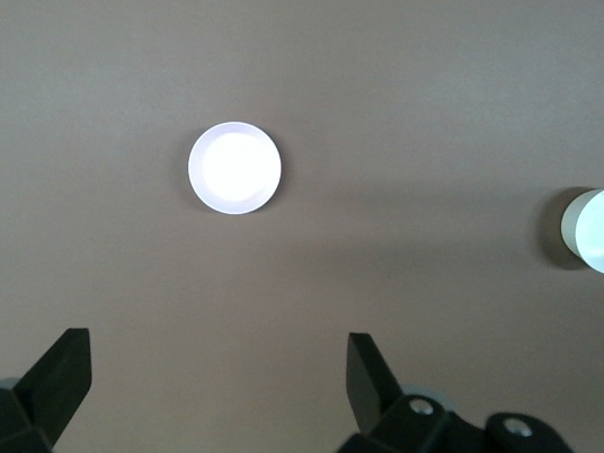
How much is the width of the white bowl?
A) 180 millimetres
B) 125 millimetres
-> B)
